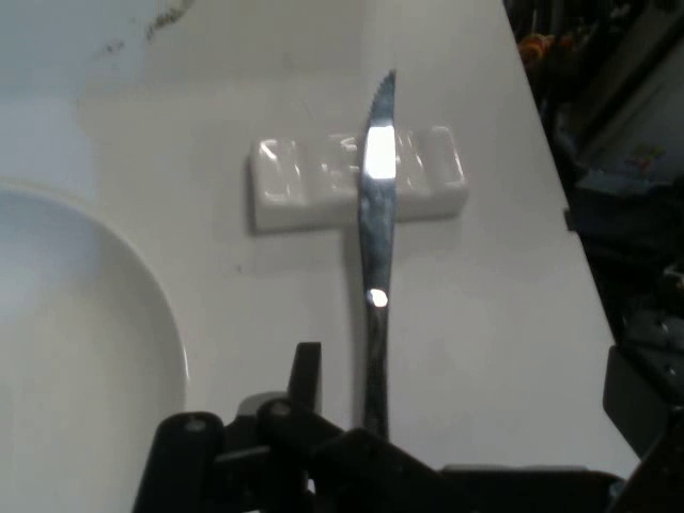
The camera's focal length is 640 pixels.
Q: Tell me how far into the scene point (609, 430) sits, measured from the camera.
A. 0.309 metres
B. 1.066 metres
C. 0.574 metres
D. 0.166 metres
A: A
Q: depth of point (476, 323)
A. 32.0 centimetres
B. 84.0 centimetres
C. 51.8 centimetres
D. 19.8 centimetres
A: A
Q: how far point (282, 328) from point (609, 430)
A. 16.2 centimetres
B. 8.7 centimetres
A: A
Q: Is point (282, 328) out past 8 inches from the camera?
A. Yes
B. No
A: A
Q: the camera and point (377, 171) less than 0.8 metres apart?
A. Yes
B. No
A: A
